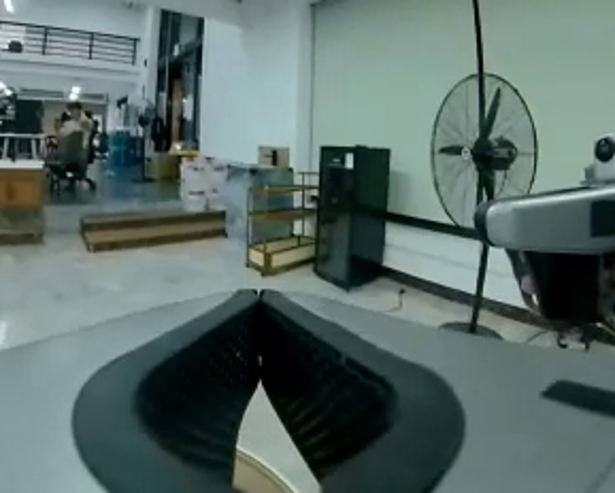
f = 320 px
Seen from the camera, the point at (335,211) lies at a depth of 8 feet.
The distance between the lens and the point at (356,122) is 10 feet.
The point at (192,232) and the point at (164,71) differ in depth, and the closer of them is the point at (192,232).
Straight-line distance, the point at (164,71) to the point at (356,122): 12 feet.
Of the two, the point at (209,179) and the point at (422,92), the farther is the point at (209,179).
